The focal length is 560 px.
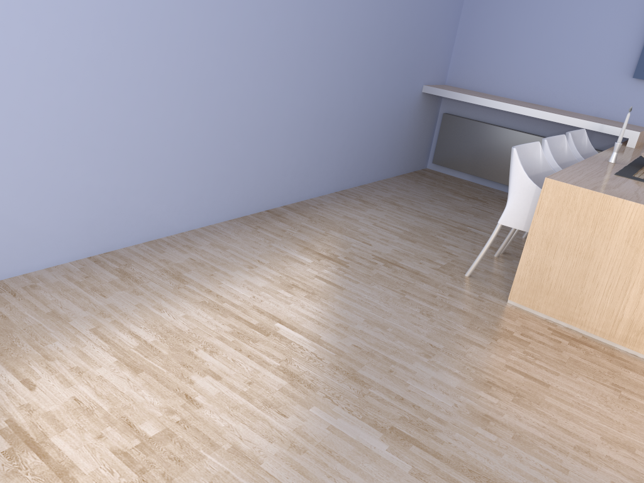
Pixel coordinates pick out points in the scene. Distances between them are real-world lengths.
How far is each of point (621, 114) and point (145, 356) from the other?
4.24 metres

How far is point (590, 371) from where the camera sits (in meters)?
2.52

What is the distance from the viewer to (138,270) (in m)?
2.79

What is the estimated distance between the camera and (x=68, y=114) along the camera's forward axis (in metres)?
2.50

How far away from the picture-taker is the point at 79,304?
7.94ft

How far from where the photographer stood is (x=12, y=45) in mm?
2218

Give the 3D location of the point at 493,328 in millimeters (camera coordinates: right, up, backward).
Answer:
(850, -432, -2766)

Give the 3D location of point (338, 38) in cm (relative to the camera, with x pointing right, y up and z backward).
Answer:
(11, 141, -385)

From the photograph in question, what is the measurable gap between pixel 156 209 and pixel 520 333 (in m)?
2.03

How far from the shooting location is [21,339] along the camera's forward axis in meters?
2.13

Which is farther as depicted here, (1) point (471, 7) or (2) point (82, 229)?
(1) point (471, 7)

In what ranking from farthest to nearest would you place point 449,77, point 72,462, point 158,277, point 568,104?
point 449,77, point 568,104, point 158,277, point 72,462

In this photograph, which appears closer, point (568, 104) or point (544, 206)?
point (544, 206)

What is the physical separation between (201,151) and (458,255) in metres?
1.74

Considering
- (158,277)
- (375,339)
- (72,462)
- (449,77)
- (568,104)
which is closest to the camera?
(72,462)

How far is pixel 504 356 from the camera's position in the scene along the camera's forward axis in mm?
2540

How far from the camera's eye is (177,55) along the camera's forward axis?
2853 mm

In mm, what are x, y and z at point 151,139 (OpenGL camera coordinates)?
(-886, 529, -2906)

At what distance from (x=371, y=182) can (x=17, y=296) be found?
124 inches

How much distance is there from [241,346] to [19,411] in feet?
2.72

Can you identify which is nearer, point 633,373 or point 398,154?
point 633,373

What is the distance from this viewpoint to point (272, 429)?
1.88 meters

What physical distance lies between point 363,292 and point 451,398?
87cm
